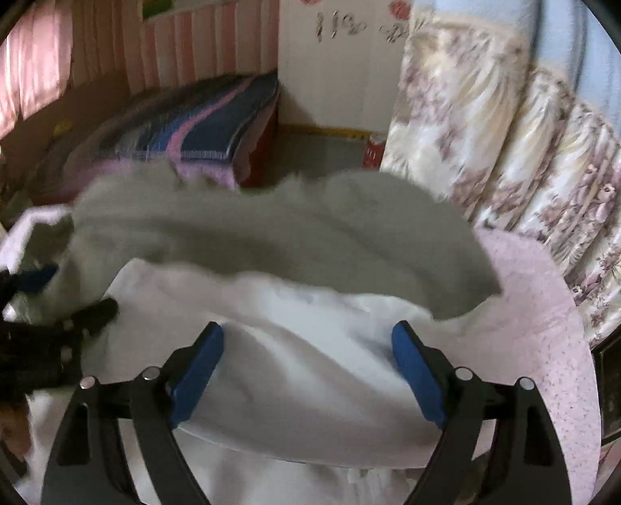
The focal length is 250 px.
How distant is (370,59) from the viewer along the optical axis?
63.52 inches

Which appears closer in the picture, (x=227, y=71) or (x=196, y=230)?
(x=196, y=230)

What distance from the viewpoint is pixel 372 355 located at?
11.0 centimetres

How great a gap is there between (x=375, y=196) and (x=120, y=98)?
3614 mm

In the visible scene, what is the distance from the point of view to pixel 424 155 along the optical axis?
0.872ft

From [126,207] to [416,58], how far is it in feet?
1.127

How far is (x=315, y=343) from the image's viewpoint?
0.388 feet

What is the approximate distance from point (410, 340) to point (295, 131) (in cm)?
239.3

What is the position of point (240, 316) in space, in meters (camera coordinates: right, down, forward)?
(-0.037, 0.034, 0.125)

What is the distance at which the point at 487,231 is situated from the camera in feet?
0.841

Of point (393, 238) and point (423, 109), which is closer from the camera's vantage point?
point (393, 238)

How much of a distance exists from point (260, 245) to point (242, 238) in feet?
0.048

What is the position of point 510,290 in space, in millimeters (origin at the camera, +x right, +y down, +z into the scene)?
(209, 39, 195)

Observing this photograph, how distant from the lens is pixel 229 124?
3.224ft

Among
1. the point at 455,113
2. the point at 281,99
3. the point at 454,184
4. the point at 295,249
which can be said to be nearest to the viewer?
the point at 295,249

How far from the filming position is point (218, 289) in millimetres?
136

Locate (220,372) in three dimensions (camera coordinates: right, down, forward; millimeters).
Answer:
(-43, 56, 102)

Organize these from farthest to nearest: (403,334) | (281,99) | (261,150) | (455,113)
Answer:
(281,99), (261,150), (455,113), (403,334)

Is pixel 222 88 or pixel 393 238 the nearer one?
pixel 393 238

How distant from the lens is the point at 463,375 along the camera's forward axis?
0.065m

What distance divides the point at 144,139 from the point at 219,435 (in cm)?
129.1

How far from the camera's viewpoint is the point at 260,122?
4.265ft

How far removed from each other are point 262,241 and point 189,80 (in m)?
3.226
